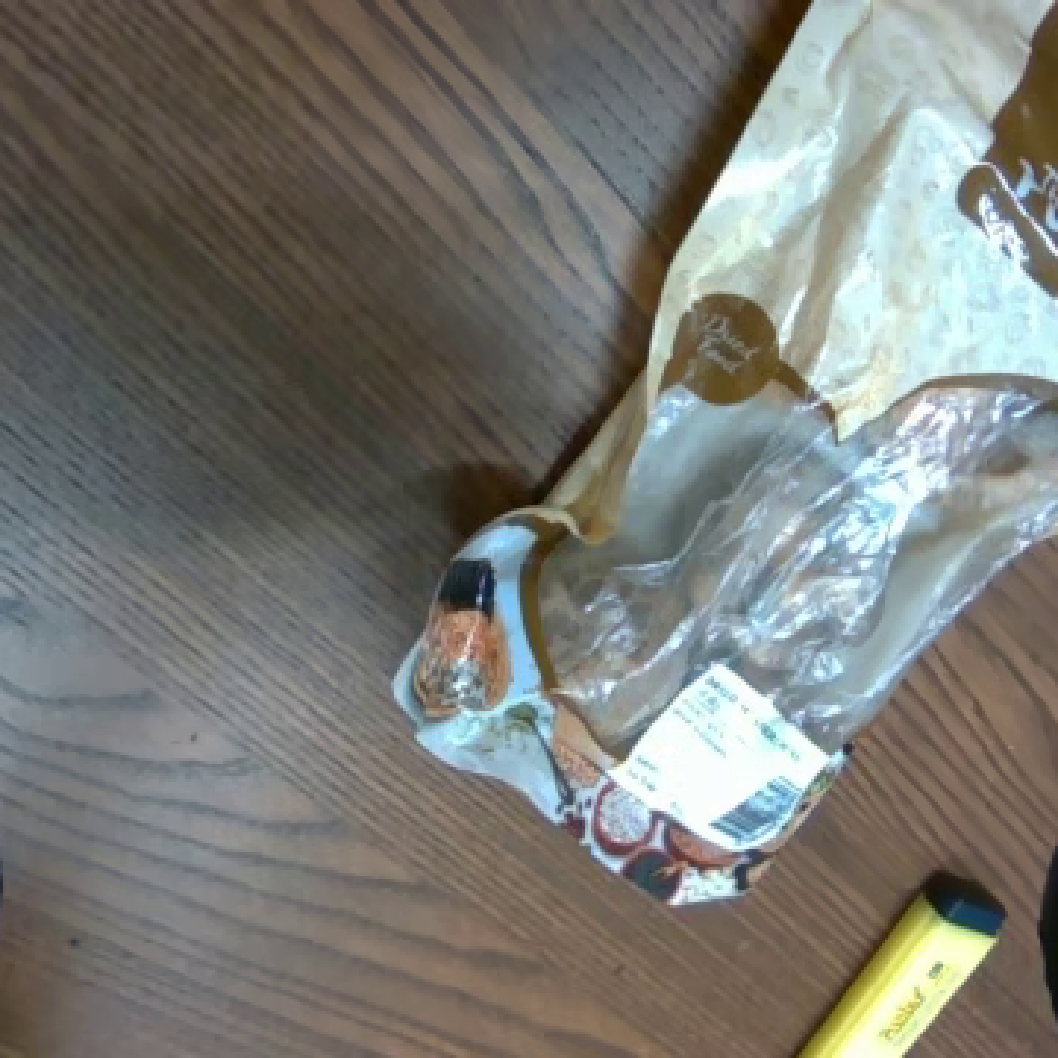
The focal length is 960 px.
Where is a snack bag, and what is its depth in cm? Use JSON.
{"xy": [983, 327], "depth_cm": 19.2}
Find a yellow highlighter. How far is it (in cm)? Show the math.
Pixel: (938, 944)
Edge pixels: (871, 958), (939, 1009)
Size in the image = √((939 - 871)² + (1009 - 958)²) = 85 px
Physical size ≈ 2.6 cm
Depth = focal length · physical size / size in the image = 960 · 2.6 / 85 = 29.4 cm
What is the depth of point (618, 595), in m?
0.212
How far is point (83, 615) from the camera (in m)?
0.229
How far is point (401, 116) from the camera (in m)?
0.196
